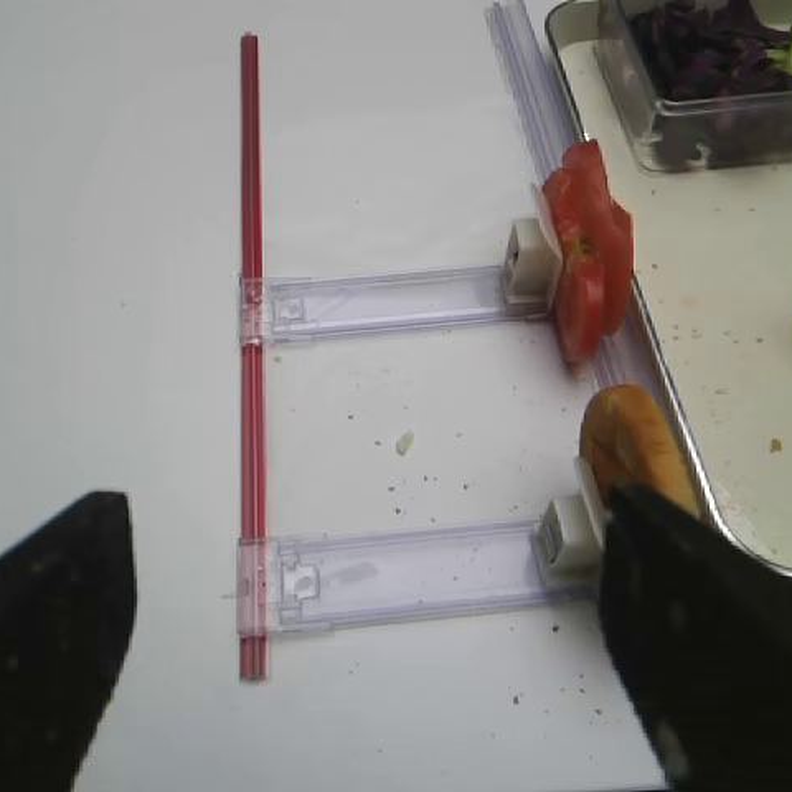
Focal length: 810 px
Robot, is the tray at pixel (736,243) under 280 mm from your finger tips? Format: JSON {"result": false}
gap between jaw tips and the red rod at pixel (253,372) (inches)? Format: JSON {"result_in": 10.3}
